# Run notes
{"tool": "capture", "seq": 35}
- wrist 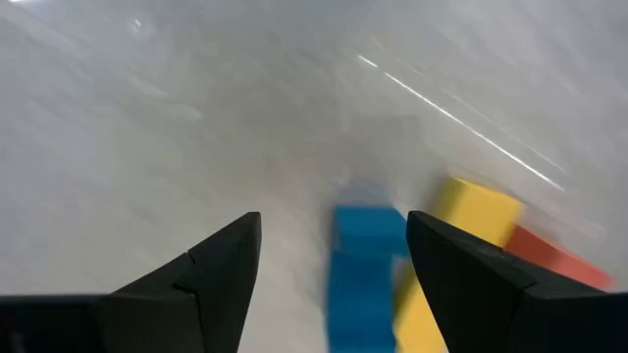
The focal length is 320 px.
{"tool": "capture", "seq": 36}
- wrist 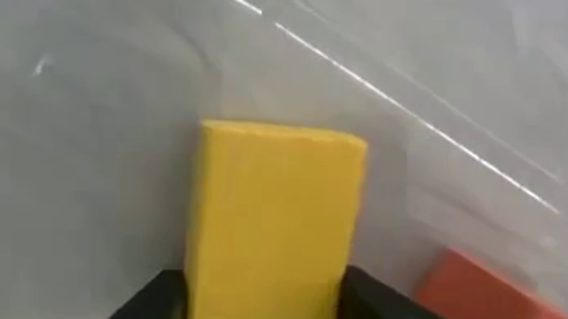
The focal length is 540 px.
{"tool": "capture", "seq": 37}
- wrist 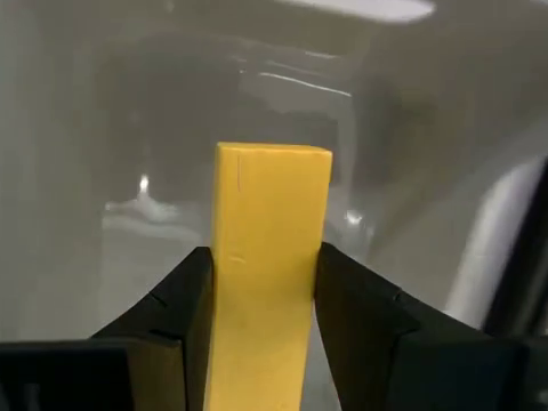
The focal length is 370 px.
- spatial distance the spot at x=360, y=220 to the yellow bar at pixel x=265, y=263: 9.1 centimeters
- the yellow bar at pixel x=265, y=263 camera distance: 9.7 centimeters
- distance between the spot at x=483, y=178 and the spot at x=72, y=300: 19.7 centimeters
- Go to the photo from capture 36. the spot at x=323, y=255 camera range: 9.6 centimeters
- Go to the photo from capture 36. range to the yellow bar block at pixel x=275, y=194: 9.2 centimeters
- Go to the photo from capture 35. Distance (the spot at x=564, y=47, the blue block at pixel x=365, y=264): 12.2 centimeters
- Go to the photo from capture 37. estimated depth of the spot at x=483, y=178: 17.7 centimeters
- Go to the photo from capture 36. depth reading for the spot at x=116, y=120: 9.7 centimeters
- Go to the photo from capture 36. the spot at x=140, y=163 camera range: 9.9 centimeters
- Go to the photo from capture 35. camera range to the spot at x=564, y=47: 13.0 centimeters
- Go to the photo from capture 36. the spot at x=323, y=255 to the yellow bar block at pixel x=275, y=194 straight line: 1.5 centimeters
